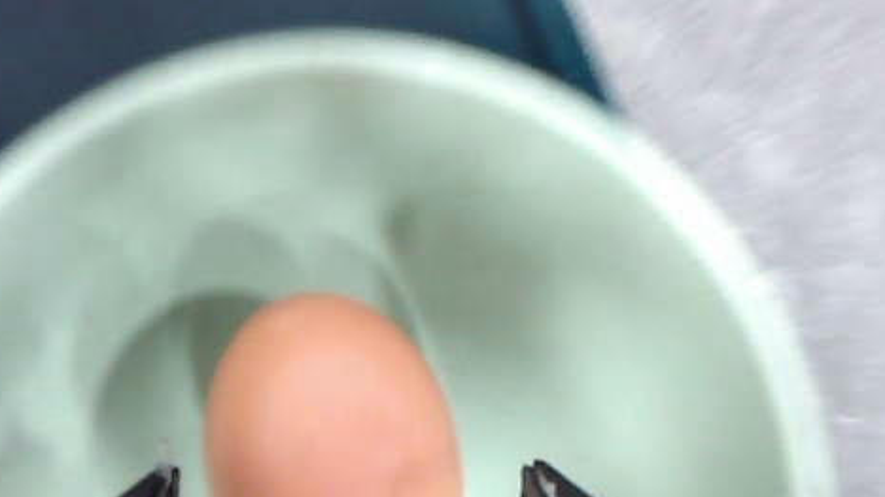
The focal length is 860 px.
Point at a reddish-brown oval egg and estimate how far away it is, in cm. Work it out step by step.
Location: (335, 465)
Opposite edges: (207, 473), (462, 473)
Size in the image = 462 - 207 = 255 px
Actual size ~ 4.4 cm
Depth = focal length * actual size / size in the image = 860 * 4.4 / 255 = 14.8 cm
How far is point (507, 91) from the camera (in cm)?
12.8
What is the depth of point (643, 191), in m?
0.130
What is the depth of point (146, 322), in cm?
16.7
